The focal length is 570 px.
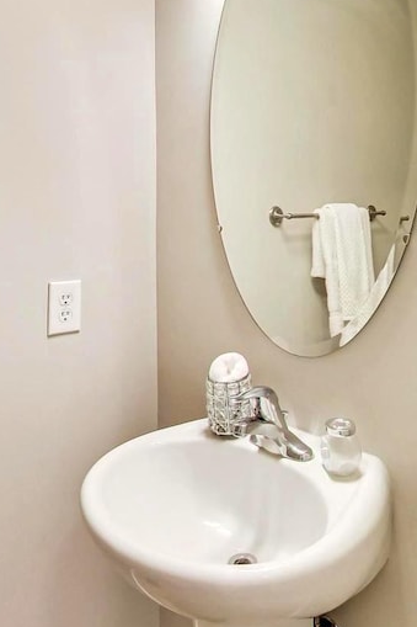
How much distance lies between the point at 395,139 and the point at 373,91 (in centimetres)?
10

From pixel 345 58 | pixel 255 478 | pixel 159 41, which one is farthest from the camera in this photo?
pixel 159 41

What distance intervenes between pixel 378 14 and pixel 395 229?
0.39 meters

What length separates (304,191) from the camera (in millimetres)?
1112

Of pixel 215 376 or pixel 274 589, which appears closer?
pixel 274 589

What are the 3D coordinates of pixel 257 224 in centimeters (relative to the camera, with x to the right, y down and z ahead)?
(11, -20, 122)

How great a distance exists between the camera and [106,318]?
1.45 m

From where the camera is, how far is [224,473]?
4.05ft

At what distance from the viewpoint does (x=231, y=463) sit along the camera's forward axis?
122 cm

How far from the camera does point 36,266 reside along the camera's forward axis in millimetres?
1300

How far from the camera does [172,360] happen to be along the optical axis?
151 centimetres

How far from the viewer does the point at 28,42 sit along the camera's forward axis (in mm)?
1195

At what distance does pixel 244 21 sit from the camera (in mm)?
1166

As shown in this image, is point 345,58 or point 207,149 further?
point 207,149

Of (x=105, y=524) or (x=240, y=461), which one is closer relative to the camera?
(x=105, y=524)

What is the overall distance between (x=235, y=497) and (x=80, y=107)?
918 mm

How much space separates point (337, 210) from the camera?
1056 mm

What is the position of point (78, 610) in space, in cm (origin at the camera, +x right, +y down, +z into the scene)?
(-29, 67, 151)

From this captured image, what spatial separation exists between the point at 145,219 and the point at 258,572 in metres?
0.91

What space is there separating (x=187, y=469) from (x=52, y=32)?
100 cm

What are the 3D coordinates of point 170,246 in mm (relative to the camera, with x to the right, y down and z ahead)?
(-96, -176, 1476)

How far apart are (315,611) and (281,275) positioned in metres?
0.58

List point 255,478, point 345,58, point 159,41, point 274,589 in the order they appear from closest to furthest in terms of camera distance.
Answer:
1. point 274,589
2. point 345,58
3. point 255,478
4. point 159,41
